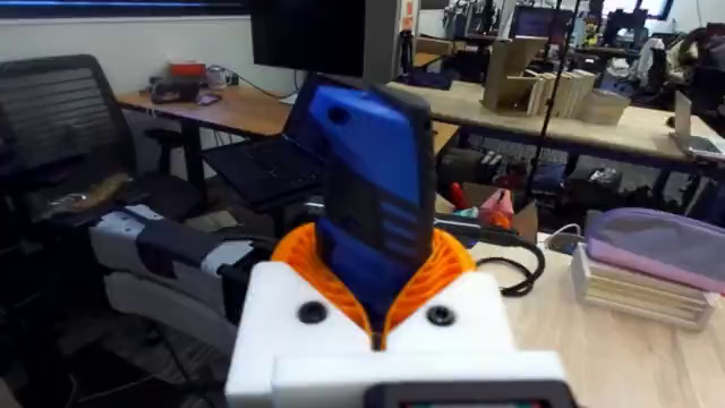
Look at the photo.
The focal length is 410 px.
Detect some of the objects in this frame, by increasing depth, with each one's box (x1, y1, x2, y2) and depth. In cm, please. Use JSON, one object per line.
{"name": "purple mesh pouch", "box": [586, 209, 725, 294], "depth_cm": 65.3}
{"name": "wooden organizer", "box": [571, 244, 719, 331], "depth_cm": 68.3}
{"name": "black laptop", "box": [202, 74, 351, 211], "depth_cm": 96.1}
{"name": "cardboard box", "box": [462, 182, 538, 244], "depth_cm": 100.0}
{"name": "black office chair", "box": [0, 56, 201, 220], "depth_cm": 157.1}
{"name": "silver laptop", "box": [673, 92, 725, 161], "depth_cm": 180.7}
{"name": "black monitor", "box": [251, 0, 366, 77], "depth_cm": 182.4}
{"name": "red box", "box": [169, 61, 206, 77], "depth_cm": 202.7}
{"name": "cardboard box", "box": [415, 37, 454, 56], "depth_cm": 371.7}
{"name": "black monitor", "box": [510, 6, 573, 45], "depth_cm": 405.0}

